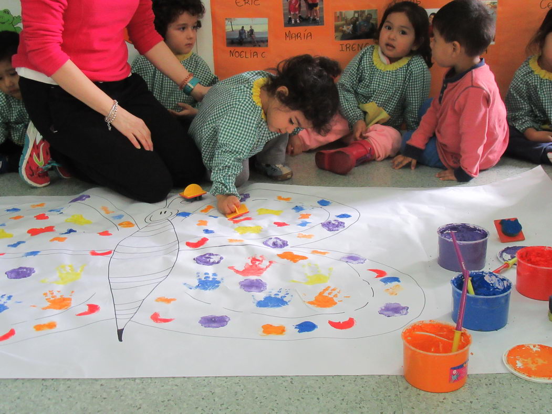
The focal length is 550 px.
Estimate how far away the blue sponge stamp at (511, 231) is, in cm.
120.5
